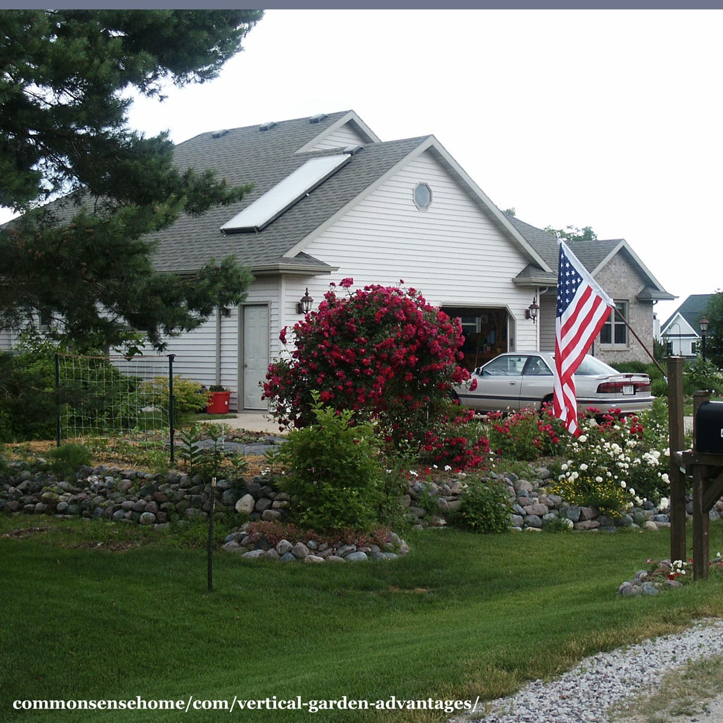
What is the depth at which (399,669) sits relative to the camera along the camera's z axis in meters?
4.93

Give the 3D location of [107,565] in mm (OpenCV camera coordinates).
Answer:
(-2378, 1910, 8266)

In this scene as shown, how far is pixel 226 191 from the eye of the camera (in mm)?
9945

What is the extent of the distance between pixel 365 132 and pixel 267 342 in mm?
8394

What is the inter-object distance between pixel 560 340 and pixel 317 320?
9.46ft

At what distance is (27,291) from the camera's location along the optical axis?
7.88 m

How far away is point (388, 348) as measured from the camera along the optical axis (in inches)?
408

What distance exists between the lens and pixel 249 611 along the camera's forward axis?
7.00 m

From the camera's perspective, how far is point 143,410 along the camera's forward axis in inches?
574

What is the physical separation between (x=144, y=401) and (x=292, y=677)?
35.9ft

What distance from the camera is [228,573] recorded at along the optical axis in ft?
25.9

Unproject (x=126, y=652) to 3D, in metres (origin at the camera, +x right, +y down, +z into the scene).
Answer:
(-1.62, 2.01, 6.10)

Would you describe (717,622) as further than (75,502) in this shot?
No

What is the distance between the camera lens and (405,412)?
11.1 metres

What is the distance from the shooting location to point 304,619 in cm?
687

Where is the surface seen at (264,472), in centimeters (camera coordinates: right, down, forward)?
(-118, 134, 1070)

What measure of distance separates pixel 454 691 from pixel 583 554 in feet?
15.9

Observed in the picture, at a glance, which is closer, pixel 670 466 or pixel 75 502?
pixel 670 466

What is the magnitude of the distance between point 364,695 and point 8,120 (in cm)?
681

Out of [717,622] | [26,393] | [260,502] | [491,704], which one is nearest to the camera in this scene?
[491,704]

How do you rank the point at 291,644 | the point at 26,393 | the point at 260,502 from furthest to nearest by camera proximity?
the point at 260,502 → the point at 26,393 → the point at 291,644

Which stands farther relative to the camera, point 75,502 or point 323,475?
point 75,502

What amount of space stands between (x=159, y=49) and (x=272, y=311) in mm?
9326
